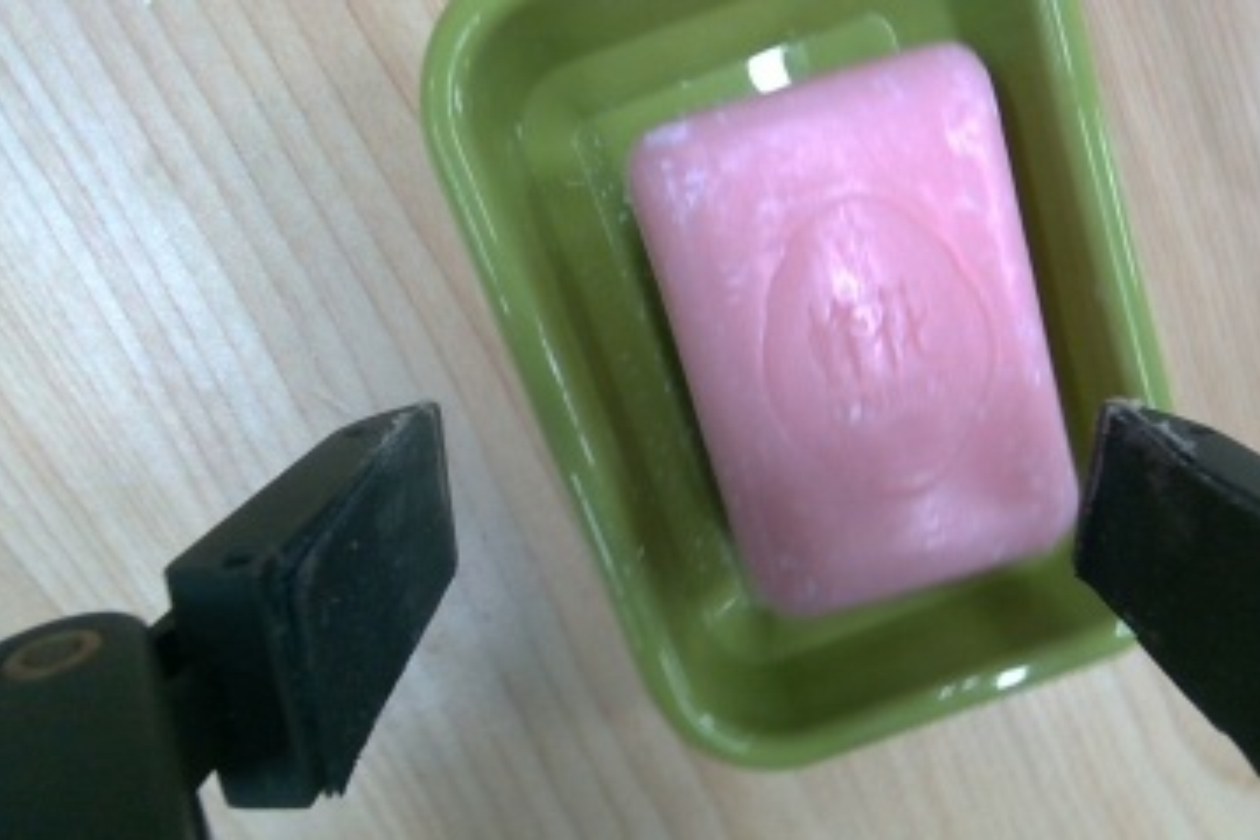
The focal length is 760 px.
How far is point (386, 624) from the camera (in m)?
0.079
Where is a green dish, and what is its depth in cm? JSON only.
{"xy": [558, 78], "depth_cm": 11.8}
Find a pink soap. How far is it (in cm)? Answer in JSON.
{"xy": [824, 201], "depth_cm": 10.1}
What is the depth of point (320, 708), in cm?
6.5
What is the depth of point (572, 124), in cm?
12.2
